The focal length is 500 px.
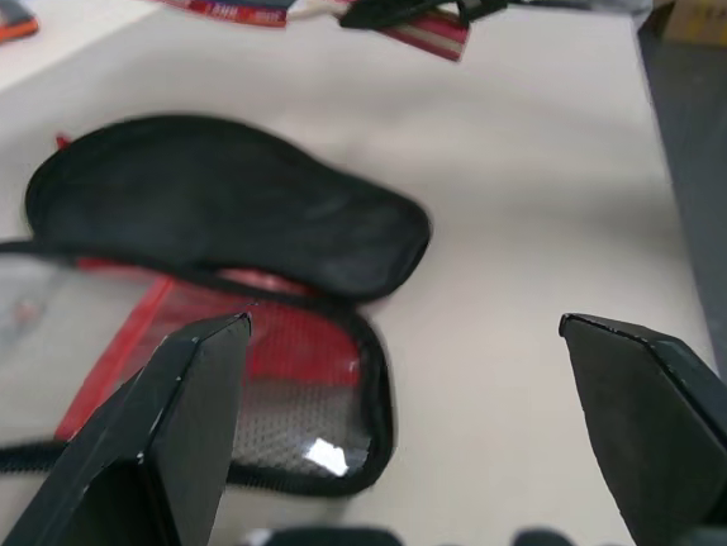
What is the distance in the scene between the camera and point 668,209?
0.341 m

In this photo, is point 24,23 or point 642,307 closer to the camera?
point 642,307

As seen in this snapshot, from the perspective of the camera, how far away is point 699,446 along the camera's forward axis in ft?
0.203

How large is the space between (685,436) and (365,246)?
24.4 cm

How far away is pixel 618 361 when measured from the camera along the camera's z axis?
82 mm

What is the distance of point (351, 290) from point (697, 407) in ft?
0.707

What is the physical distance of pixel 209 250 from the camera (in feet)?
0.977

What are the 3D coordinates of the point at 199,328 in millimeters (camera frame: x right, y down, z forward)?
(-28, 10, 84)

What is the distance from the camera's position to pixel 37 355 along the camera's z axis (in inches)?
9.86

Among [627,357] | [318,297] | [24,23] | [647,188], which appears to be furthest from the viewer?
[24,23]

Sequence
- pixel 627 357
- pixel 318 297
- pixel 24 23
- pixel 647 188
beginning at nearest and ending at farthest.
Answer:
pixel 627 357 → pixel 318 297 → pixel 647 188 → pixel 24 23

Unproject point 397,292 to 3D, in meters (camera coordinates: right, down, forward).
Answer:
(0.019, 0.011, 0.288)

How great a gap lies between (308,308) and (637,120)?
35.7 centimetres

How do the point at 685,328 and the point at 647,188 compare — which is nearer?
the point at 685,328

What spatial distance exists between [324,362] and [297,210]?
131mm

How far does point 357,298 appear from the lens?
0.269m

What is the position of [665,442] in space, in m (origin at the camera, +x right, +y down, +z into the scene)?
(0.042, 0.024, 0.068)

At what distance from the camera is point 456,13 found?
31.3 cm

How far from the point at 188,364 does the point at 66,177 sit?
0.342 meters

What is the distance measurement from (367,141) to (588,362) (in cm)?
33.3

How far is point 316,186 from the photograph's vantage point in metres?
0.347

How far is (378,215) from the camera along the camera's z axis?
323 mm
